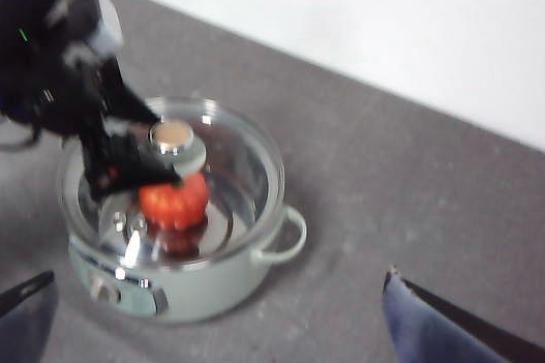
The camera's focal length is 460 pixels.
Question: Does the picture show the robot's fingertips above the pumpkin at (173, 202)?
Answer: no

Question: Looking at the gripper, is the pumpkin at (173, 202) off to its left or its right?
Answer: left

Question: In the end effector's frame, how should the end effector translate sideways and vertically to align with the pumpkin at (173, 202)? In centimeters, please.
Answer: 5.5 cm left, then 12.7 cm down

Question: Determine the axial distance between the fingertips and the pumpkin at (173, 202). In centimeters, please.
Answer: 37.2 cm

